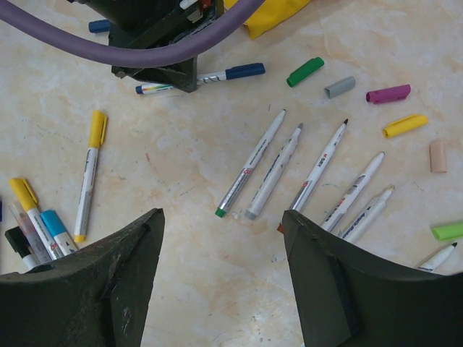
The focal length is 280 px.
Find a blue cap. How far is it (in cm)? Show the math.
Pixel: (255, 69)
Edge pixels: (225, 74), (264, 67)
Span in the image = √((264 − 225)² + (74 − 67)²) = 40 px
Real span ≈ 4.1 cm
Depth = focal length × real span / span in the image = 280 × 4.1 / 40 = 28.7 cm
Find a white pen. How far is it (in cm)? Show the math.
Pixel: (270, 180)
Edge pixels: (249, 218), (301, 123)
Span in the image = √((301 − 249)² + (218 − 123)²) = 108 px
Real span ≈ 11.2 cm
Depth = focal length × real span / span in the image = 280 × 11.2 / 108 = 29.0 cm
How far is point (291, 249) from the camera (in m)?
0.132
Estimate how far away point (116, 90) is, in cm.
31.9
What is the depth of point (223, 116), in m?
0.306
